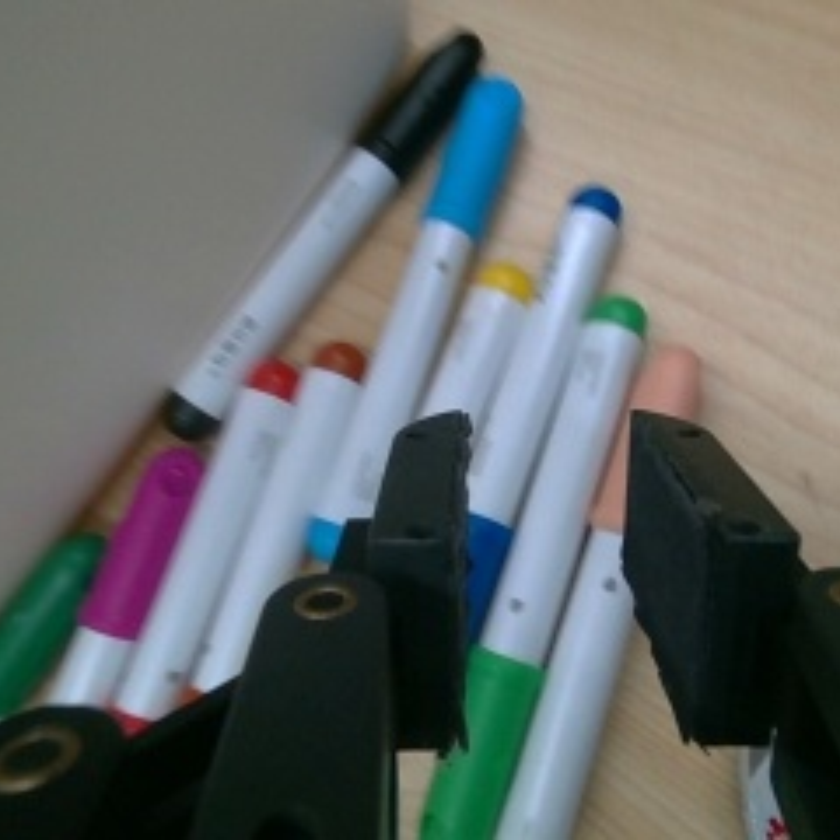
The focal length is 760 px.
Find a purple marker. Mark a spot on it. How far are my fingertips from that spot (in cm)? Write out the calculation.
Where the fingertips would meet: at (541, 463), depth ≈ 11.2 cm
Purple marker: at (141, 551), depth ≈ 18.1 cm
Ahead = object depth - fingertip depth = 18.1 - 11.2 = 6.9 cm
Right of the fingertips ≈ -9.0 cm
Down from the fingertips ≈ 2.5 cm
Total distance = sqrt(ahead^2 + right^2 + down^2) = sqrt(6.9^2 + (-9.0)^2 + 2.5^2) = 11.6 cm
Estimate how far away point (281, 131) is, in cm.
17.7
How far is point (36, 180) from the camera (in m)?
0.13
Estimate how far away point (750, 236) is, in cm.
19.6
